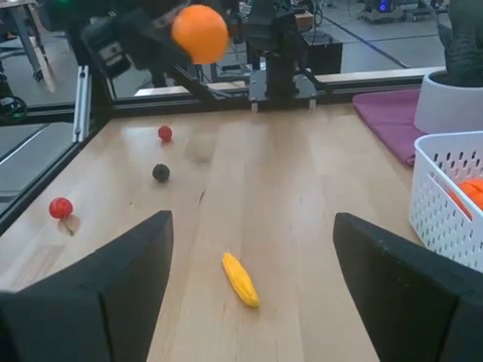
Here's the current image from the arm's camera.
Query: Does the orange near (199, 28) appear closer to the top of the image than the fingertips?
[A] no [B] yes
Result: [B] yes
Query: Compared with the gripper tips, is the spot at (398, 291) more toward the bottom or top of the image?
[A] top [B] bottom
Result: [B] bottom
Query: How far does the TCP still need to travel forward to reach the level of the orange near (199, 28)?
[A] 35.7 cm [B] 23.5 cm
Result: [B] 23.5 cm
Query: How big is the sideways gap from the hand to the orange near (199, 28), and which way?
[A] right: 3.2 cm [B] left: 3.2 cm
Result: [B] left: 3.2 cm
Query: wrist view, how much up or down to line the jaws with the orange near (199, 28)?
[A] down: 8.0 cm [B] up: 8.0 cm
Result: [B] up: 8.0 cm
